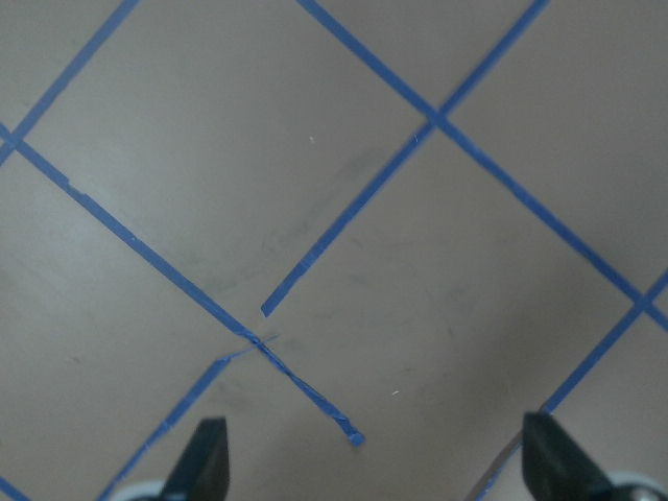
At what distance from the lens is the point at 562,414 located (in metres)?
0.415

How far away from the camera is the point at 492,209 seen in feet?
1.311

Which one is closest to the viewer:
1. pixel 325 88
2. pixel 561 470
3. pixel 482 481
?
pixel 561 470

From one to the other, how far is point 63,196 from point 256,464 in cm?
27.5

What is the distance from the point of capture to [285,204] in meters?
0.397

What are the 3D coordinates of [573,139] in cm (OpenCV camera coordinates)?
(19.4, -9.2, 39.5)

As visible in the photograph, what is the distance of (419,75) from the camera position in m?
0.390

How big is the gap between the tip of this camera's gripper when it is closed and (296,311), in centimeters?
24.8

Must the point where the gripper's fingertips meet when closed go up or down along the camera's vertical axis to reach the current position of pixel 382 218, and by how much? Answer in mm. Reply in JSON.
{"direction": "up", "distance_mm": 85}

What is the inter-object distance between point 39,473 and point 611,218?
0.528 meters

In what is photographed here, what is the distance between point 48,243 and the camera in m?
0.397

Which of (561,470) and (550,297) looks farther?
(550,297)

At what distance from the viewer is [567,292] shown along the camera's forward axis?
0.406 m

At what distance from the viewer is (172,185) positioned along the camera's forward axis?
395 millimetres

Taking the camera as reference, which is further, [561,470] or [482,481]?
[482,481]

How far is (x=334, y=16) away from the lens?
0.386 m

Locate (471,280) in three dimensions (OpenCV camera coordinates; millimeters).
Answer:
(113, 23, 404)

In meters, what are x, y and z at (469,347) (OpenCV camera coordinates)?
(0.113, 0.080, 0.409)

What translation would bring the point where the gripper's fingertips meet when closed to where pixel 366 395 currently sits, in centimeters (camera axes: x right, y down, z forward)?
(1.4, 6.3, 25.0)

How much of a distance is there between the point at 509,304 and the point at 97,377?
35.1 cm

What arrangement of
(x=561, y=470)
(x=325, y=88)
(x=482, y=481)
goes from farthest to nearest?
(x=482, y=481) > (x=325, y=88) > (x=561, y=470)

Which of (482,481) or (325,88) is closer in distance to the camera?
(325,88)

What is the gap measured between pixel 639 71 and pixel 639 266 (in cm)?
16.0

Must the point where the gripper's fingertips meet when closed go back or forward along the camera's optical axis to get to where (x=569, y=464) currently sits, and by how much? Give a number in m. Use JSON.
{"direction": "back", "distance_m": 0.044}

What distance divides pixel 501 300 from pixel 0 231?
41.7 cm

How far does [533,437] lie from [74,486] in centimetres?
42.0

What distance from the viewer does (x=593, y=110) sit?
39.4cm
